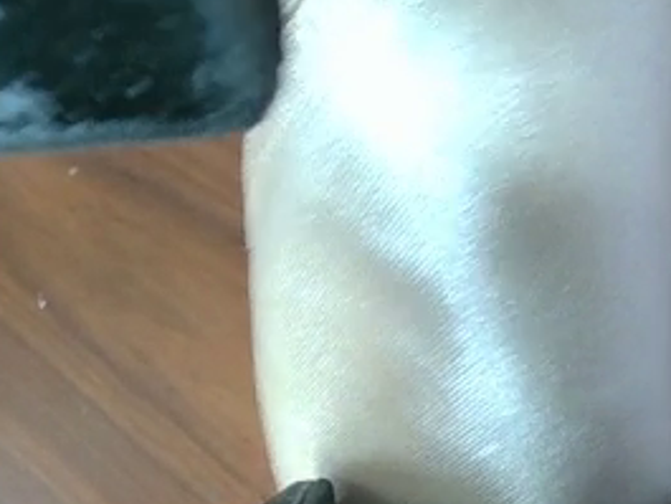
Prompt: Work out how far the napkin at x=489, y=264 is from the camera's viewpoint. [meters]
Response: 0.121 meters

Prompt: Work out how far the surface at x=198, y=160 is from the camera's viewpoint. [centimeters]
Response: 20.7 centimeters

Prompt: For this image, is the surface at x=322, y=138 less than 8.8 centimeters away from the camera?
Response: nope

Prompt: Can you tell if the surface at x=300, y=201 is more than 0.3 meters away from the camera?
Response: nope

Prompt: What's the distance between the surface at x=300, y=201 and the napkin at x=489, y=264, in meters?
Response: 0.028 meters

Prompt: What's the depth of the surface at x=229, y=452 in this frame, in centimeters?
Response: 23.7 centimeters

